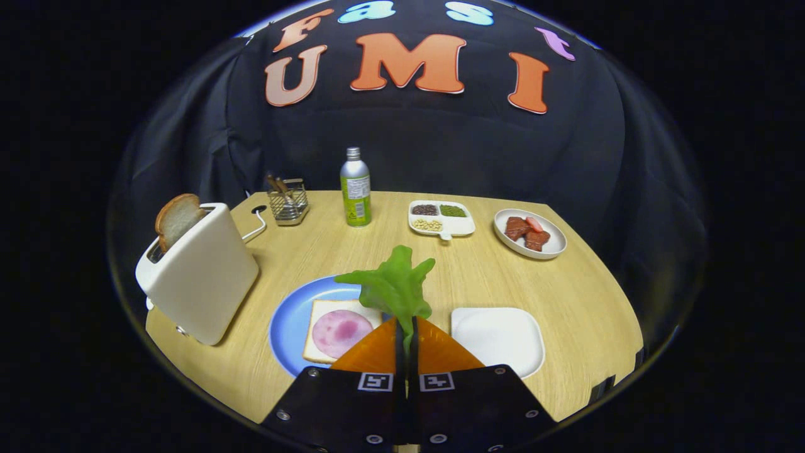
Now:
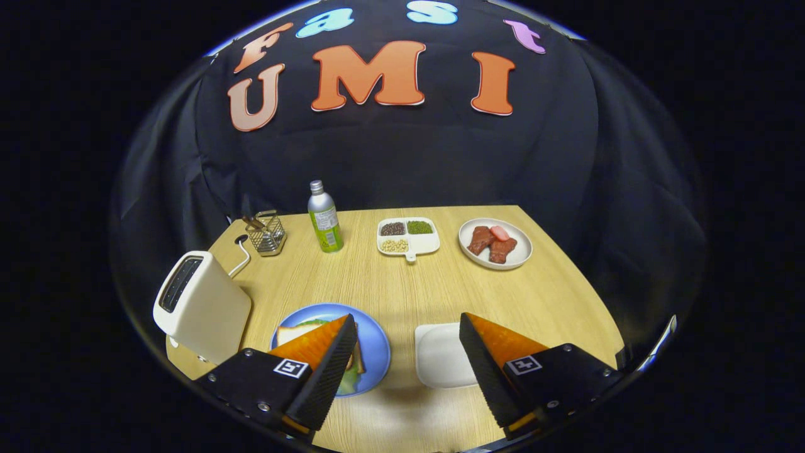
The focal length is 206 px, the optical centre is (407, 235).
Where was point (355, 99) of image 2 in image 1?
[396, 82]
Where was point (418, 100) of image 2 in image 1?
[458, 89]
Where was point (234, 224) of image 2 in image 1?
[253, 197]
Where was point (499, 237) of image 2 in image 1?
[534, 228]
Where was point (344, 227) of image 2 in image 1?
[372, 204]
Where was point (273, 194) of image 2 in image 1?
[298, 171]
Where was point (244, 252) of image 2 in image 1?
[261, 220]
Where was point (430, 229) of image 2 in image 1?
[464, 213]
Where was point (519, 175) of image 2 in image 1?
[550, 173]
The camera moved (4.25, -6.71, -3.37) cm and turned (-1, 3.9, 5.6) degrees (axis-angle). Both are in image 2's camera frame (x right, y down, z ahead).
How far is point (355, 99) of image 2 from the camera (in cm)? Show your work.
Same point in image 1: (396, 82)
Lens distortion: too large to triangulate
Estimated depth ≈ 50.0 cm
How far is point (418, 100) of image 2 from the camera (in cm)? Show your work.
Same point in image 1: (458, 89)
Lens distortion: too large to triangulate
Estimated depth ≈ 51.2 cm
